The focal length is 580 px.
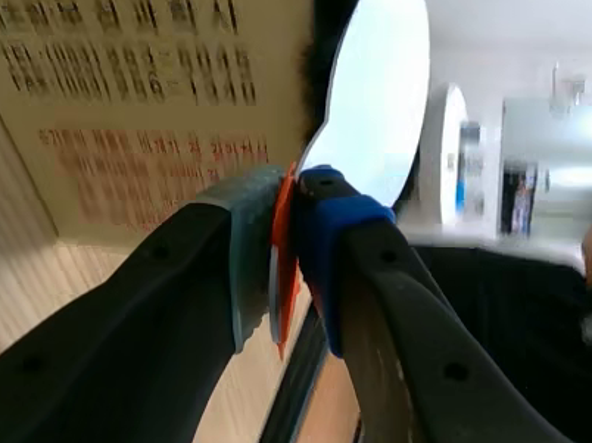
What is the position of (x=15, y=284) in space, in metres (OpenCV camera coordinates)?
(-0.089, 0.020, 0.193)

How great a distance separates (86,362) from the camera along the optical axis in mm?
66

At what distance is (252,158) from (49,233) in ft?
0.307

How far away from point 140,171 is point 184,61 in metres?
0.043

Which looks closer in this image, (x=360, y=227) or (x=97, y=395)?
(x=97, y=395)

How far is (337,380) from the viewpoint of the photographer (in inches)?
23.81

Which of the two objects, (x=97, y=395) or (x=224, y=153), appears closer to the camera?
(x=97, y=395)

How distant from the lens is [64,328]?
0.231ft

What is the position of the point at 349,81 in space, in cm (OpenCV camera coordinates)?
(1.3, -3.3, 13.2)

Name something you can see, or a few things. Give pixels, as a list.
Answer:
- disc (374, 81)

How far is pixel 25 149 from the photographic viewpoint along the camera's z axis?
0.181 meters

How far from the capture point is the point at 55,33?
0.145 m

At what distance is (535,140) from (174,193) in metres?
2.567

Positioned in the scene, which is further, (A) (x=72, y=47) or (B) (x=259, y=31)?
(A) (x=72, y=47)

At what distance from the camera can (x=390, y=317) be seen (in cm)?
7.4

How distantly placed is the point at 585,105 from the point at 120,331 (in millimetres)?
2511

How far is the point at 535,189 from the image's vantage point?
8.522ft

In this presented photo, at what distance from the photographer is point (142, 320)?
7.5cm
